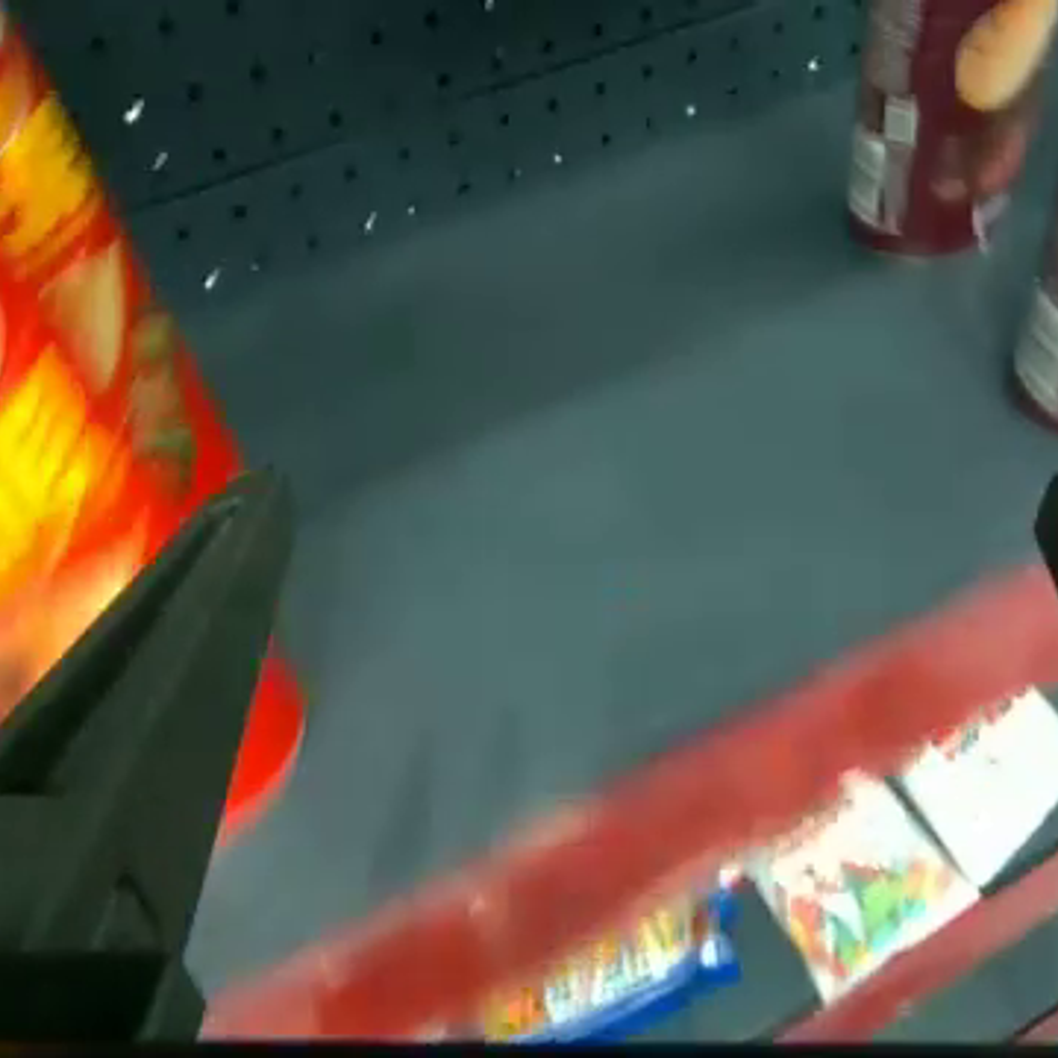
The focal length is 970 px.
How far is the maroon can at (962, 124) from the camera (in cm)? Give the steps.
Physical size ≈ 6.3 cm
Opposite edges: (858, 112), (1031, 133)
Size in the image = √((1031 − 858)² + (133 − 112)²) = 174 px
Depth = focal length × physical size / size in the image = 970 × 6.3 / 174 = 35.1 cm
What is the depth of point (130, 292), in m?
0.290
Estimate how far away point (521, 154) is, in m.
0.451
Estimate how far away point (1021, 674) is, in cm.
29.2
